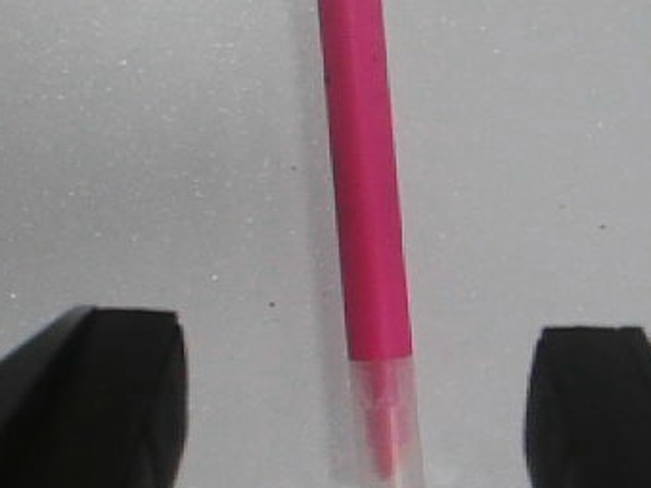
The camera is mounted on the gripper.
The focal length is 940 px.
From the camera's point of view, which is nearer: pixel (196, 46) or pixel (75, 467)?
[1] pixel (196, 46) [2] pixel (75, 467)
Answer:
[2] pixel (75, 467)
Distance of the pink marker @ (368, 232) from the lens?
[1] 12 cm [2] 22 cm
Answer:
[2] 22 cm
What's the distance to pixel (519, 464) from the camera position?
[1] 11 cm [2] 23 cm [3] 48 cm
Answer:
[2] 23 cm
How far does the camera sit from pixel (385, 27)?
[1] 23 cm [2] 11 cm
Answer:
[1] 23 cm
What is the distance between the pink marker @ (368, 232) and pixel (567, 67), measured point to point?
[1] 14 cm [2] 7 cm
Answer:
[2] 7 cm
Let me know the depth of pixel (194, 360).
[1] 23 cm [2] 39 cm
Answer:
[1] 23 cm
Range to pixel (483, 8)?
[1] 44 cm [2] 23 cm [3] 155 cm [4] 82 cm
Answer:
[2] 23 cm
